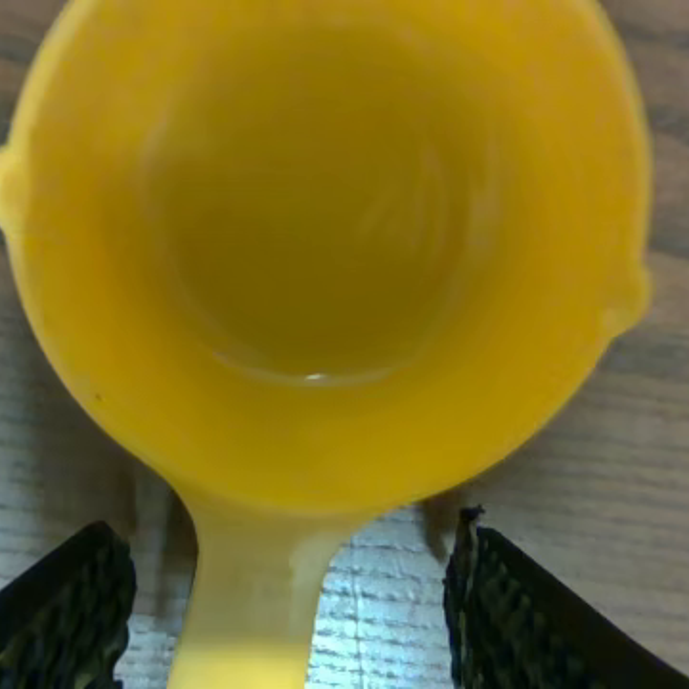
what in-plane offset gets the end effector aligned with the yellow scoop at (316, 188) in the wrist cam view
Shift 0.2 inches to the right and 2.1 inches up.
What's the distance to the yellow scoop at (316, 188) from the camera position?
3.6 inches, roughly.
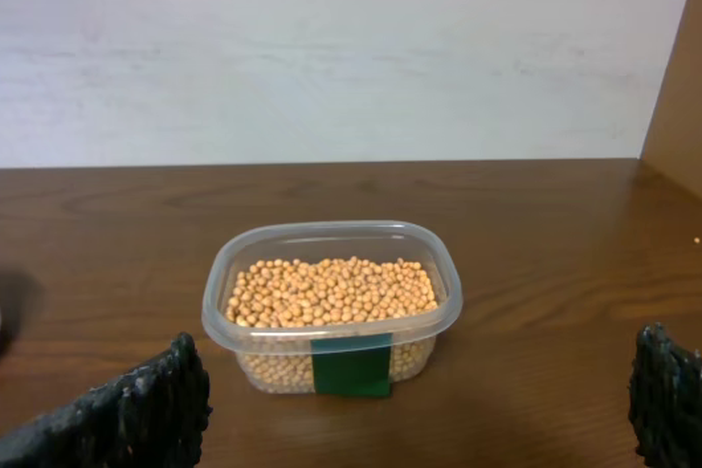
What's the distance to the green label at (351, 370) from the camera position?
10.1 inches, roughly.
